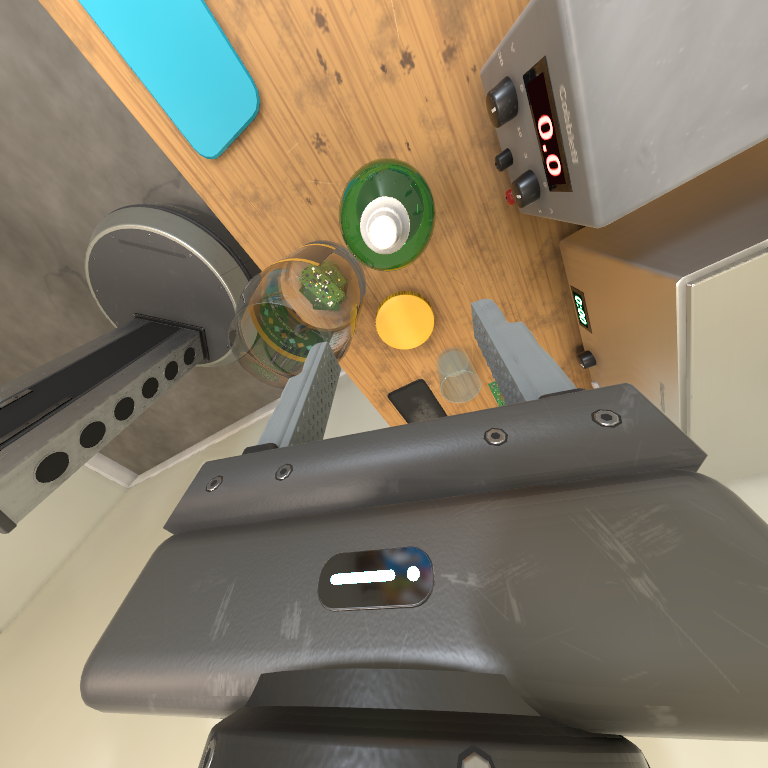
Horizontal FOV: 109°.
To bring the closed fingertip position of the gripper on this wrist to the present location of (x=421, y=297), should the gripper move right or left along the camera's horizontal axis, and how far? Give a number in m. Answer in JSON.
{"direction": "right", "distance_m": 0.042}

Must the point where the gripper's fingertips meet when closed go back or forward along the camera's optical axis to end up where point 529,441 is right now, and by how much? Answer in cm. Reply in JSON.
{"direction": "back", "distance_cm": 9.6}

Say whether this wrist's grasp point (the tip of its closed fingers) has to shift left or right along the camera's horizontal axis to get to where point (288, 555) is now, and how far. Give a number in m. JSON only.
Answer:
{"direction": "left", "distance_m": 0.026}

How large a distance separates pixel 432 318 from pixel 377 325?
0.253ft

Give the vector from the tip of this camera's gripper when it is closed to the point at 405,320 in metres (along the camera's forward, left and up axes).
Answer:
(0.232, -0.021, 0.063)

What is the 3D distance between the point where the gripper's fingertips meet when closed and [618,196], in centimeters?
17.4

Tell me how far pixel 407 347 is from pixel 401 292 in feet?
0.261

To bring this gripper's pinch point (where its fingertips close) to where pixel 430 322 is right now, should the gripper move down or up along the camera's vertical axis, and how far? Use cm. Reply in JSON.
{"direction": "up", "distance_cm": 6.1}

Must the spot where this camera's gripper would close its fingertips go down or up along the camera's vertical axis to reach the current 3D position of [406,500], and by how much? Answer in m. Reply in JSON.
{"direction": "down", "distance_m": 0.048}

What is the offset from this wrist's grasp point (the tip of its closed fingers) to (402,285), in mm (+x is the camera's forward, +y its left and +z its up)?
(220, -16, 108)

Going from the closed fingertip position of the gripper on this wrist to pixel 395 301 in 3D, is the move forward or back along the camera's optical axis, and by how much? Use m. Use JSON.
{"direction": "forward", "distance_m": 0.217}

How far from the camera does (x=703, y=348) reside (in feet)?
0.682

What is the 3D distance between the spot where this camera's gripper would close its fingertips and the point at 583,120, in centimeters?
16.5

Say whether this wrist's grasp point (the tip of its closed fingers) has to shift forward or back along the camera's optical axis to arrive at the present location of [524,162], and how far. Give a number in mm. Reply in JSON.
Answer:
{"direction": "forward", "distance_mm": 92}

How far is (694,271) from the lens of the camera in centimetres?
18.4

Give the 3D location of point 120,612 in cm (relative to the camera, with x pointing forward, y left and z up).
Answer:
(5.2, 5.0, -4.3)

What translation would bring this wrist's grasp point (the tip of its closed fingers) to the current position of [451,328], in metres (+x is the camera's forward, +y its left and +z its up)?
(0.254, -0.090, 0.057)

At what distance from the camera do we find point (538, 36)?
15.8cm

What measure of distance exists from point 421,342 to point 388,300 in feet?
0.257

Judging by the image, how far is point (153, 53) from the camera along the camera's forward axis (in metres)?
0.253
